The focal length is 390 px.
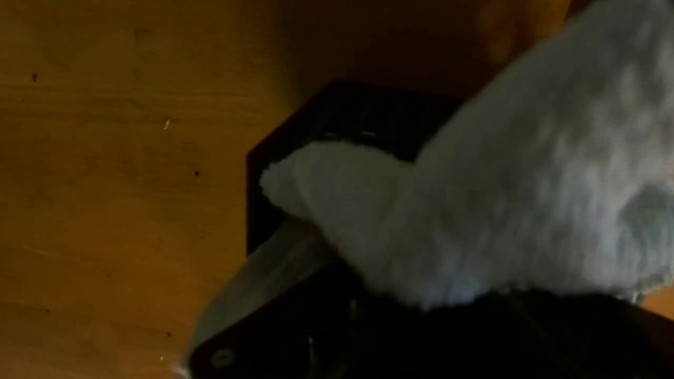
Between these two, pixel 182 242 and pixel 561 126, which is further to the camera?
pixel 182 242

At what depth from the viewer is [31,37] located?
0.946ft

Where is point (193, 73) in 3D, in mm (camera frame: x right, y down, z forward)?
(-102, -84, 272)

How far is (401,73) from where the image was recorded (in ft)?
0.795

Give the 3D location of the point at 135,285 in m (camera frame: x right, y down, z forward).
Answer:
(-0.188, 0.087, 0.359)

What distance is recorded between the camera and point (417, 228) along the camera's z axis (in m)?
0.097

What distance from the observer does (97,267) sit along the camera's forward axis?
0.360 metres

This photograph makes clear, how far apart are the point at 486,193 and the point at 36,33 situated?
0.344 m

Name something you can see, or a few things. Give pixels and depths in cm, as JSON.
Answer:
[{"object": "towel", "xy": [490, 211], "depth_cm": 9.2}]

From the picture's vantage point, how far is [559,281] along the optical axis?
0.098m

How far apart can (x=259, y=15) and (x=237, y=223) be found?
15.5 cm

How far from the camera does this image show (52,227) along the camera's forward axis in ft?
1.162

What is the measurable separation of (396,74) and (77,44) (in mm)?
233

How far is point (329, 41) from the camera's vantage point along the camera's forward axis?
0.803ft

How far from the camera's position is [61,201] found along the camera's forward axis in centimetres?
34.0

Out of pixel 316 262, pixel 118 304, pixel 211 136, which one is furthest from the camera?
pixel 118 304

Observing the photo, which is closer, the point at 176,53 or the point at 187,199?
the point at 176,53

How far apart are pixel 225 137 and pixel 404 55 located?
14.0 centimetres
